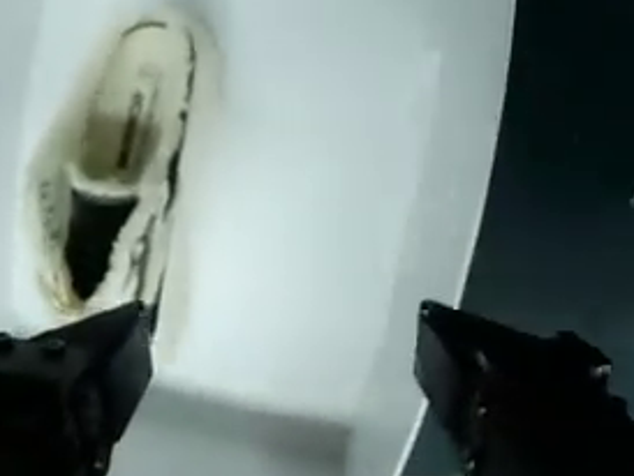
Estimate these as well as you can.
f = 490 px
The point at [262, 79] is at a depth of 300 mm.
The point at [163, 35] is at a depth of 255 mm.
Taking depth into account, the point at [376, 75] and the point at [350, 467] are 275 mm apart.
